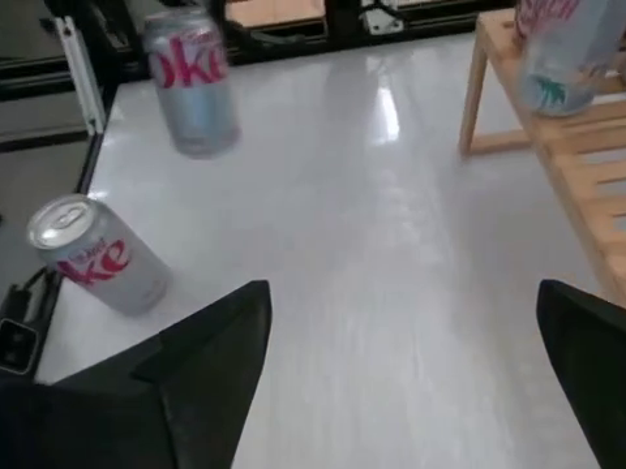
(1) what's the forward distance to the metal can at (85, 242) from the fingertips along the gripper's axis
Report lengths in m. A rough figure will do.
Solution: About 0.22 m, forward only.
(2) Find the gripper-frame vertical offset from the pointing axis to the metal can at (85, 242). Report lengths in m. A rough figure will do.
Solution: Move 0.07 m down.
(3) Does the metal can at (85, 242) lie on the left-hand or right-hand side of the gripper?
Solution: Left, judging by the image.
